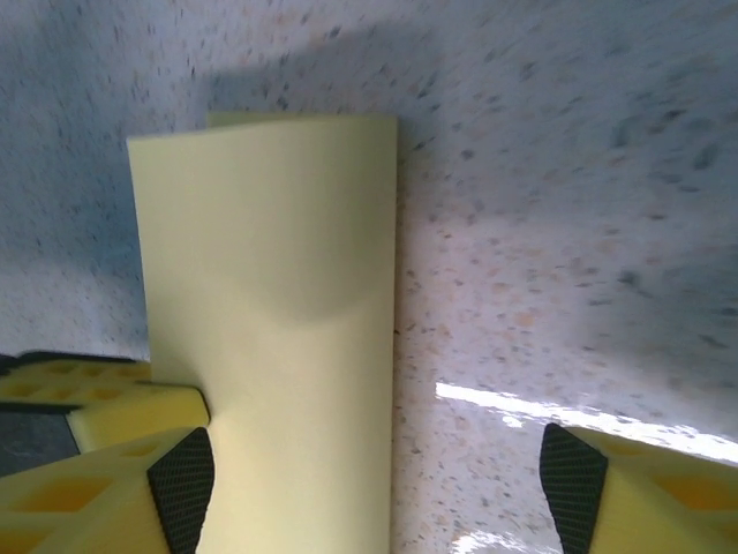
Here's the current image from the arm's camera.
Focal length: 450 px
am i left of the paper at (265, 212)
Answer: No
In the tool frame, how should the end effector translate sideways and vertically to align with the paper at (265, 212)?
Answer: 30 millimetres left, then 34 millimetres up
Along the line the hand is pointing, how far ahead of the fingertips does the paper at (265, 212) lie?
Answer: Around 50 millimetres
